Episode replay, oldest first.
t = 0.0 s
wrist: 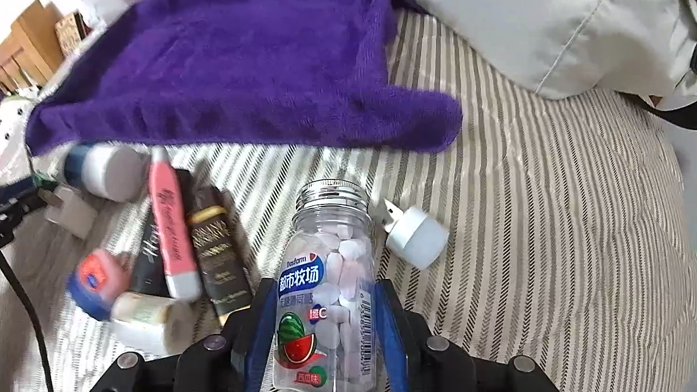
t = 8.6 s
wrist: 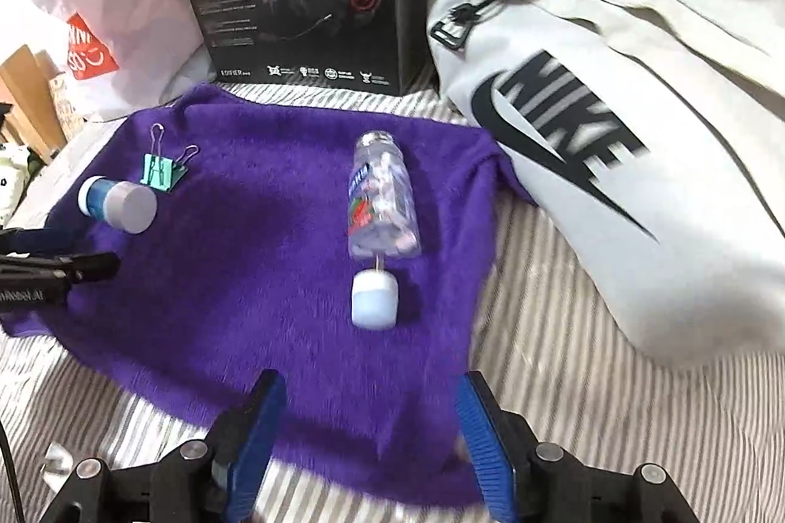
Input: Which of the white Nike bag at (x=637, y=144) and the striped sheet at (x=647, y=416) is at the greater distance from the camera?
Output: The striped sheet
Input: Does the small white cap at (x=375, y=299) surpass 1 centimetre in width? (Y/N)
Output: Y
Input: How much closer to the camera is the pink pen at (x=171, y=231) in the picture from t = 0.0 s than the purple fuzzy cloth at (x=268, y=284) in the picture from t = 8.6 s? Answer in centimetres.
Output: 7.8 centimetres
